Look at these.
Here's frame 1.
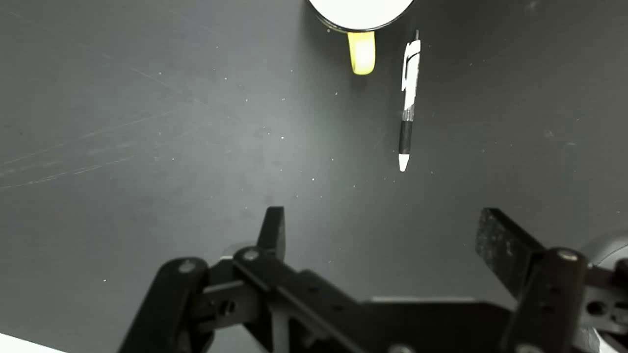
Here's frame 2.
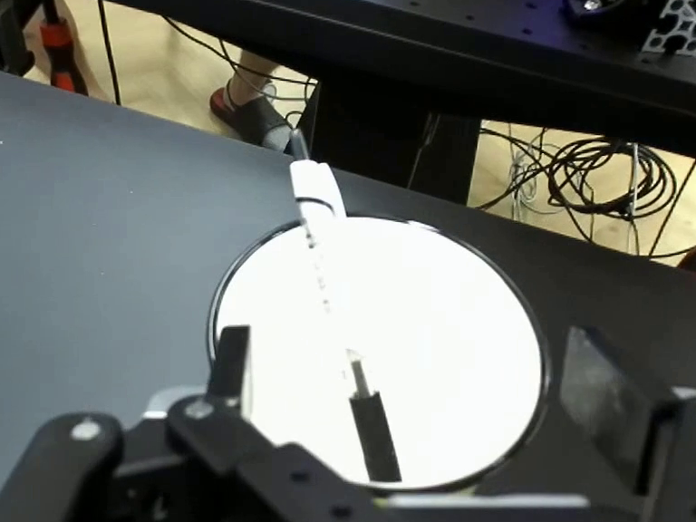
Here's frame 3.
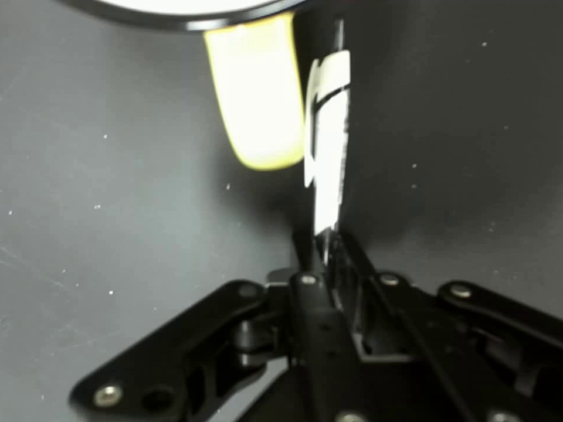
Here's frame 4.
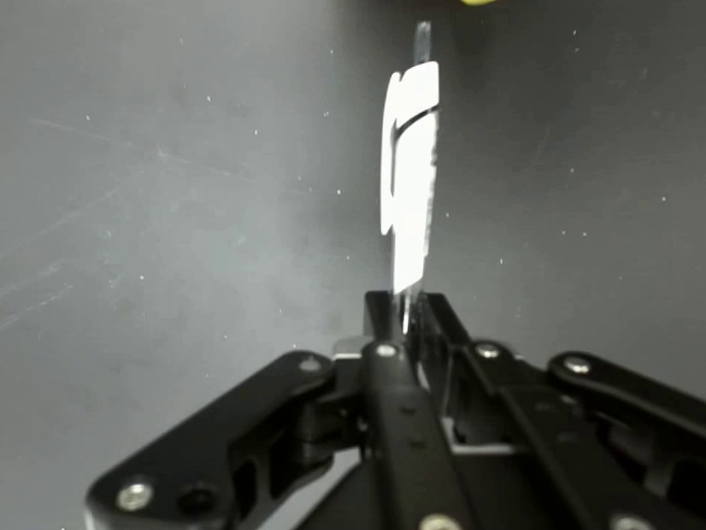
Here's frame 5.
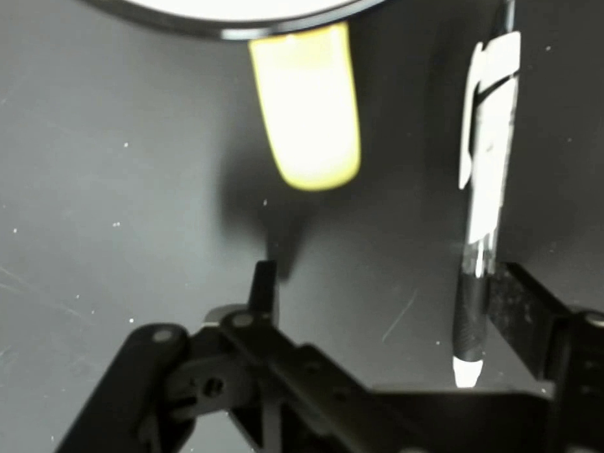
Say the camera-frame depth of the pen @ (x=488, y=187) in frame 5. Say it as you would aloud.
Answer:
sixteen centimetres
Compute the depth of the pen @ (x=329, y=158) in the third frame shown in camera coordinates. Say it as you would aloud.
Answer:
fifteen centimetres
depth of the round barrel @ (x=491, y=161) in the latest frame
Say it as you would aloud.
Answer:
fifteen centimetres
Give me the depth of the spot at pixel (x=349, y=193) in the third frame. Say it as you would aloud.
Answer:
seventeen centimetres
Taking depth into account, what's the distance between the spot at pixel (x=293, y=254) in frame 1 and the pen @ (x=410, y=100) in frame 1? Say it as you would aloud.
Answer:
twenty-two centimetres
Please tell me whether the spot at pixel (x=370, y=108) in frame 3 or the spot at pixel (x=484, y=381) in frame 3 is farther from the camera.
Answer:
the spot at pixel (x=370, y=108) in frame 3
